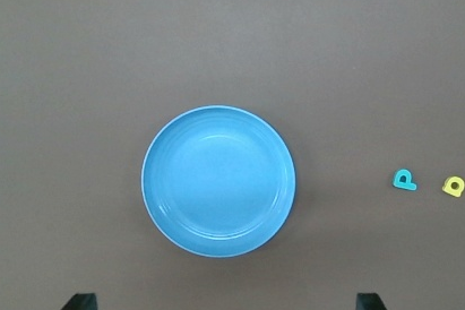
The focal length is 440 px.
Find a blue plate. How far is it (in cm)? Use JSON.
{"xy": [218, 171], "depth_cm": 58.0}
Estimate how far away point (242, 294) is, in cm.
59.9
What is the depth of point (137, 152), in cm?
58.5
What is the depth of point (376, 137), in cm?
58.0
